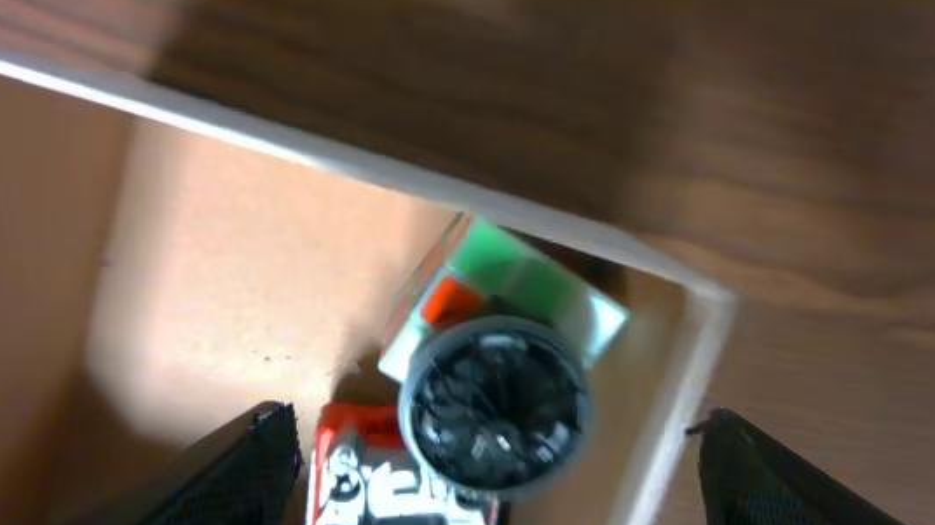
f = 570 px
Q: left/right distance from the fingertips to the round dark toy at (496, 407)
A: 0.001 metres right
Q: left/right distance from the fingertips to the red toy at (396, 494)
A. 0.030 metres left
B. 0.030 metres right
A: A. 0.030 metres left
Q: Let me know the depth of the red toy at (396, 494).
A. 0.179 metres
B. 0.092 metres
A: A. 0.179 metres
Q: Still short of the round dark toy at (496, 407) after the jaws advance 0.06 metres straight ahead?
A. Yes
B. No
A: B. No
Q: Vertical misalignment, gripper frame, to the red toy at (396, 494): how much and which way?
A. 0.076 metres down
B. 0.076 metres up
A: A. 0.076 metres down
